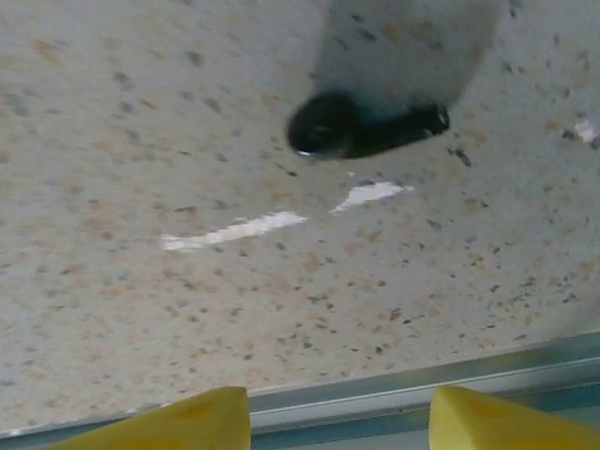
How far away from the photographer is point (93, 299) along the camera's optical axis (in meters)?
0.146

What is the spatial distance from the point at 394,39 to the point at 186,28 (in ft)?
0.138

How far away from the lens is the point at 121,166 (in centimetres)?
12.1

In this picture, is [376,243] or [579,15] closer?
[579,15]

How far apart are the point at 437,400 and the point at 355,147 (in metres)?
0.052

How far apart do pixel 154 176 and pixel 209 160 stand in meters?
0.015

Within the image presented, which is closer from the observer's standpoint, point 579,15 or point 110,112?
point 579,15

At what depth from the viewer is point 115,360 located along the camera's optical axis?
159mm

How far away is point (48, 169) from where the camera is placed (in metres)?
0.126

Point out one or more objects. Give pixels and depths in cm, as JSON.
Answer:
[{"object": "black curved earbud", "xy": [361, 128], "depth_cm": 10.3}]

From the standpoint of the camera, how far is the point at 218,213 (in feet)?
0.404

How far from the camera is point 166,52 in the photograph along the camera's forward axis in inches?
4.12

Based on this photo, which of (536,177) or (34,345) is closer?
(536,177)

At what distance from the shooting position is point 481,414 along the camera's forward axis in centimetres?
7.5

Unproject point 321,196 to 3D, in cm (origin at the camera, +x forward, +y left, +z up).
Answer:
(11.5, -0.5, 0.7)

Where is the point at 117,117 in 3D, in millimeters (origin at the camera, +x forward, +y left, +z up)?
(115, 41, 25)

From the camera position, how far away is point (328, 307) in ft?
0.433

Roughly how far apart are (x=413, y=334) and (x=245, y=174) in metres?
0.062
